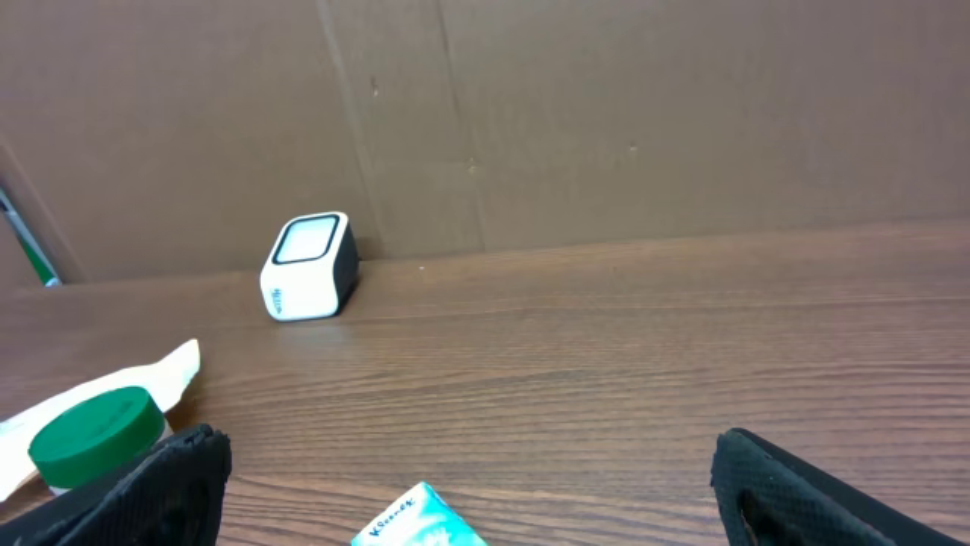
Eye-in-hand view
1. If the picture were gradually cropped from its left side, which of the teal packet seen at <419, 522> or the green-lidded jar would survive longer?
the teal packet
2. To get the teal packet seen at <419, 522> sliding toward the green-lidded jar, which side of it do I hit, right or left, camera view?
right
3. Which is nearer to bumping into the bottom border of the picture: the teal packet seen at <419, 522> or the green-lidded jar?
the teal packet
